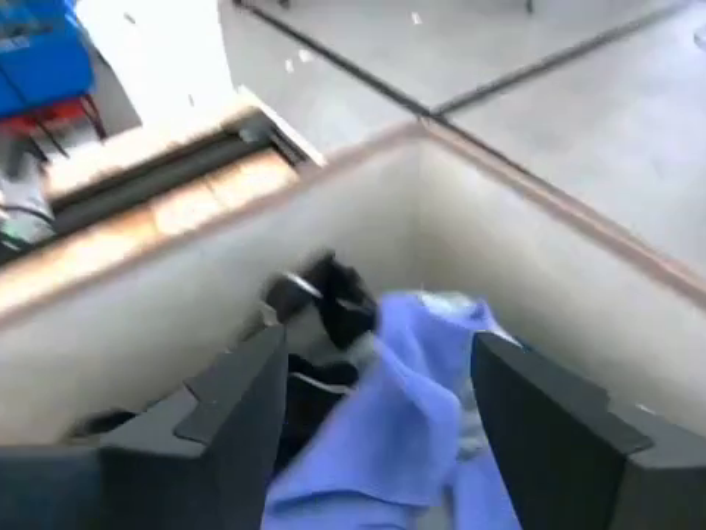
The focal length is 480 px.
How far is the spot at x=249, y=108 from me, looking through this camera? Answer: 27.1 inches
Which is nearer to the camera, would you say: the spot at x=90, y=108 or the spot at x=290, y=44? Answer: the spot at x=90, y=108
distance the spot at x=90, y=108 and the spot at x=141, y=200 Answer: 61.7 inches
